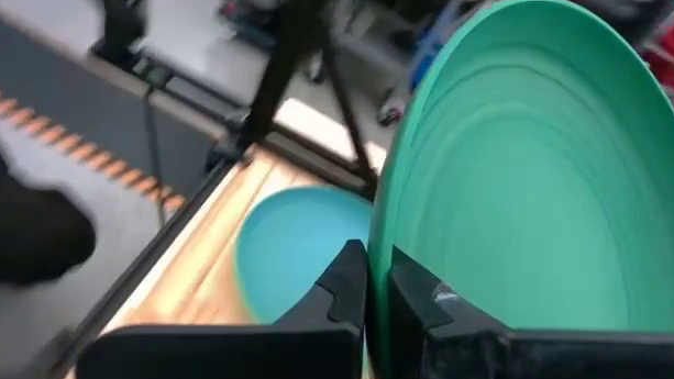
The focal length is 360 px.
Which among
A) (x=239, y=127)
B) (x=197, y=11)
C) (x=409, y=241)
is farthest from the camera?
(x=197, y=11)

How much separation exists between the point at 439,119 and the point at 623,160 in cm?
12.5

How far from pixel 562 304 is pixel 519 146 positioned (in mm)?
77

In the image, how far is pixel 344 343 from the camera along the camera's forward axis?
35mm

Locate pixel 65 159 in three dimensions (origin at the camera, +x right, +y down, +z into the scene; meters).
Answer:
(-0.980, -0.107, 1.252)

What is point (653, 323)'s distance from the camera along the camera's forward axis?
17.8 centimetres

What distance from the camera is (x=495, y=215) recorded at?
0.514 feet

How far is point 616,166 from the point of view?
7.45 inches

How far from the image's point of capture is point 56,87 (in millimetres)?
1462

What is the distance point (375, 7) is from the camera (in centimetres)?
295.3

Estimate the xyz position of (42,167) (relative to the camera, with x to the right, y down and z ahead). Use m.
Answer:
(-1.015, -0.075, 1.194)

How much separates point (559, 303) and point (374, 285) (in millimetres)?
127

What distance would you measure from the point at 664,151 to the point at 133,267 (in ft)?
1.453

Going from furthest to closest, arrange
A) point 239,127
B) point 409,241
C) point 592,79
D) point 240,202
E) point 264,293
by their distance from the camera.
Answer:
point 239,127
point 240,202
point 264,293
point 592,79
point 409,241

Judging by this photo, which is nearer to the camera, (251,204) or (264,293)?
(264,293)

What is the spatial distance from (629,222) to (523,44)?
0.377 ft

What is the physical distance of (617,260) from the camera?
0.185 metres

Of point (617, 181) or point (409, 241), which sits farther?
point (617, 181)

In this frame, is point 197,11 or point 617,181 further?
point 197,11

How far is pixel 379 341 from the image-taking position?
0.083 m

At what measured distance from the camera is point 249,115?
1.772 ft

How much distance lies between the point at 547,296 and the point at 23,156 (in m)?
1.564

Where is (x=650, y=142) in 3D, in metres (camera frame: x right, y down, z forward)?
(0.170, -0.026, 0.190)
